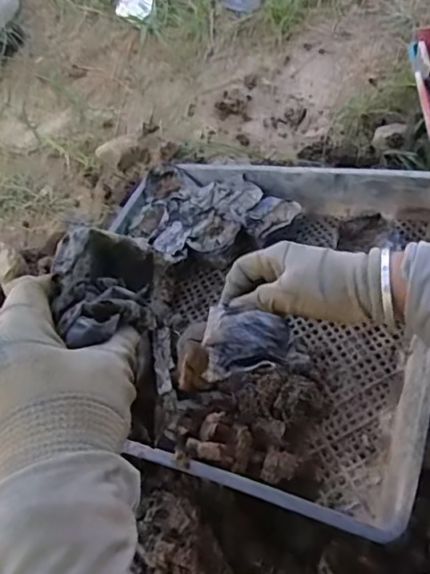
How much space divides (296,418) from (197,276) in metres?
0.241

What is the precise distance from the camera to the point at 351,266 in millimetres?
427

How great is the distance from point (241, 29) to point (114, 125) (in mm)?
353

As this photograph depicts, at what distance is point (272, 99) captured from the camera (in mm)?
1051

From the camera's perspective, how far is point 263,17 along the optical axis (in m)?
1.162

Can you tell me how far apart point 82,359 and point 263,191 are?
0.528 metres

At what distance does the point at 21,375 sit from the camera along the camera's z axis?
0.811 feet

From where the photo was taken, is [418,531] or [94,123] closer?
[418,531]

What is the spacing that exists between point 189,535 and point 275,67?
2.916ft

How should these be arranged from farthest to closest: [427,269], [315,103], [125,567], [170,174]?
[315,103] > [170,174] > [427,269] > [125,567]

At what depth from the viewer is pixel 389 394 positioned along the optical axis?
0.561 meters

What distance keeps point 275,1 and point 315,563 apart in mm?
1062

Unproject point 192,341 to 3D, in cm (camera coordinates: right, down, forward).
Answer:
(-2.2, 5.3, 55.8)

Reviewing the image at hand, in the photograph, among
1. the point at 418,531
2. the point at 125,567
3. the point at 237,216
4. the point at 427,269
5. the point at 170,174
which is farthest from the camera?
the point at 170,174

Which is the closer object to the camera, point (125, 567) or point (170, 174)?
point (125, 567)

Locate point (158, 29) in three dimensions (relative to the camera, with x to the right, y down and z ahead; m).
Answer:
(-0.115, -0.527, 1.167)

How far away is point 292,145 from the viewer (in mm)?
966

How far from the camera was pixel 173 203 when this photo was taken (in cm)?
76.3

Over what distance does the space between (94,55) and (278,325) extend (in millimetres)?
939

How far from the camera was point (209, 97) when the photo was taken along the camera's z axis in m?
1.048

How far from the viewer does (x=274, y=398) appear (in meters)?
0.561

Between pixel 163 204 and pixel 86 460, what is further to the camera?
pixel 163 204

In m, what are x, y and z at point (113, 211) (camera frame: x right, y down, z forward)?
(-0.162, -0.122, 0.919)
